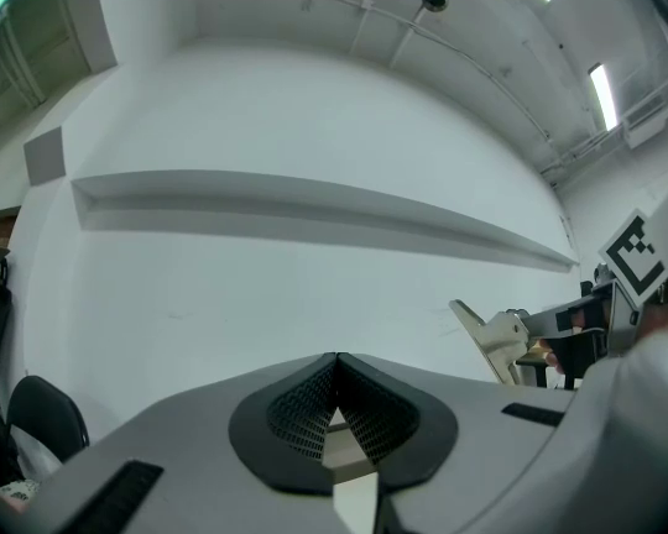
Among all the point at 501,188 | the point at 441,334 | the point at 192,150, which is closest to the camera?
the point at 192,150

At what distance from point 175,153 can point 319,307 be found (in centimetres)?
75.3

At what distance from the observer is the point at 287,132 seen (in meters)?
0.60

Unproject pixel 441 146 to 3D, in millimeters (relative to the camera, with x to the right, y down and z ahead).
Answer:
(638, -716, 897)

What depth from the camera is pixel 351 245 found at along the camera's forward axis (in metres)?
0.75

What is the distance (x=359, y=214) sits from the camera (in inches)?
31.11

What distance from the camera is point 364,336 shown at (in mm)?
662

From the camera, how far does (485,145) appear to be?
47.87 inches

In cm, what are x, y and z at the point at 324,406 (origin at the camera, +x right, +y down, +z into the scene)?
(-0.5, 7.8, 9.1)

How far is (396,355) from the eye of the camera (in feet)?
2.21

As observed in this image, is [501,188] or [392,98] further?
[501,188]

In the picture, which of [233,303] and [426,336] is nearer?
[233,303]

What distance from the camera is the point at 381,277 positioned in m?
0.75

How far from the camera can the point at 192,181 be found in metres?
0.53

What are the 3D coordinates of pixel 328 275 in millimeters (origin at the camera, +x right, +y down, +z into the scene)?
(-21, 30, 688)

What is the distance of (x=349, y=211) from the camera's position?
77.5 cm

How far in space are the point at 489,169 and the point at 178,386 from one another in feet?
6.84

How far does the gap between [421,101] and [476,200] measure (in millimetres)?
955

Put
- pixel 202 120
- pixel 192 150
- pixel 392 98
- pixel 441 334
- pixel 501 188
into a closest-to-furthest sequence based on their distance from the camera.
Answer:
pixel 192 150 < pixel 202 120 < pixel 441 334 < pixel 392 98 < pixel 501 188

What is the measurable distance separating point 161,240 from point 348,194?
725mm

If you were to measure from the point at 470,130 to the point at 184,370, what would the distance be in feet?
7.99

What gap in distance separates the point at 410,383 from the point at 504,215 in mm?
1389

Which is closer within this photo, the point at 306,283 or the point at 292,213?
the point at 306,283
